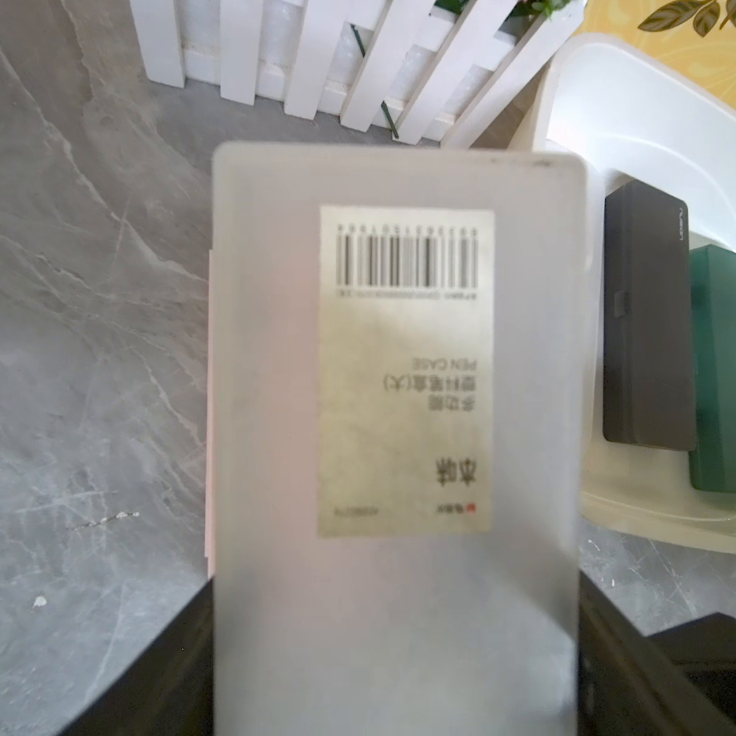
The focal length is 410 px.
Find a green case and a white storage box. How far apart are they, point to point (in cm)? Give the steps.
Green case: pixel (730, 461), depth ≈ 32.4 cm
White storage box: pixel (620, 111), depth ≈ 29.7 cm
Difference across the image ≈ 26.3 cm
Depth difference = 32.4 - 29.7 = 2.7 cm
Distance = √(difference across the image² + depth difference²) = √(26.3² + 2.7²) = 26.4 cm
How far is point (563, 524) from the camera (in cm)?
7.8
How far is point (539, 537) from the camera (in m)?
0.077
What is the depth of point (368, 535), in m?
0.074
